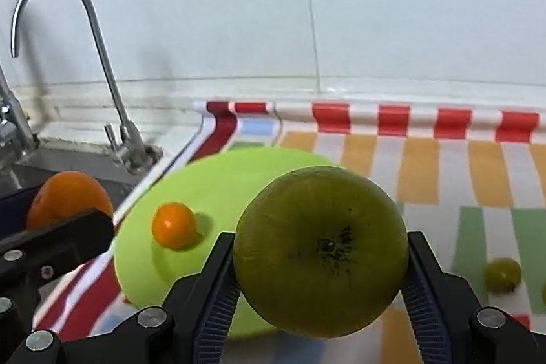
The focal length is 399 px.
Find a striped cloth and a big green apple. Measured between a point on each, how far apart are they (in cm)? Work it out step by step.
Striped cloth: at (541, 207), depth ≈ 32.3 cm
Big green apple: at (322, 252), depth ≈ 9.2 cm
Difference in the image plane ≈ 20.7 cm
Depth difference = 32.3 - 9.2 = 23.1 cm
Distance = √(difference in the image plane² + depth difference²) = √(20.7² + 23.1²) = 31.0 cm
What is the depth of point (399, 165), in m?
0.40
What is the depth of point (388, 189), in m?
0.37
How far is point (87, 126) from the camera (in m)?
0.55
